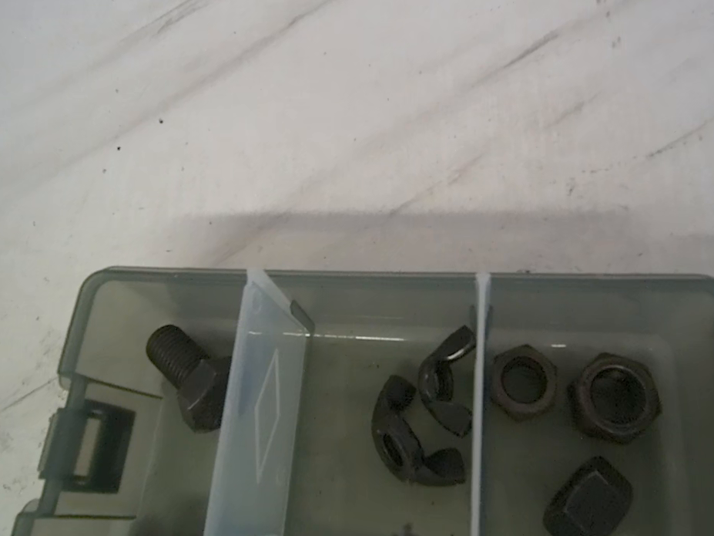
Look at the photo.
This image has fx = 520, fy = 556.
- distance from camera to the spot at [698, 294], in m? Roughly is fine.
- 0.13 m
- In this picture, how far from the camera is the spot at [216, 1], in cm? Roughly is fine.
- 28 cm
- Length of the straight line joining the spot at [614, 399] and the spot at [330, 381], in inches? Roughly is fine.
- 4 in
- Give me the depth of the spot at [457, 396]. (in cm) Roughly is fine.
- 18 cm
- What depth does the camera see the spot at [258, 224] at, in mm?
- 228 mm
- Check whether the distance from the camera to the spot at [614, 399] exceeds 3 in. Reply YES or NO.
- YES
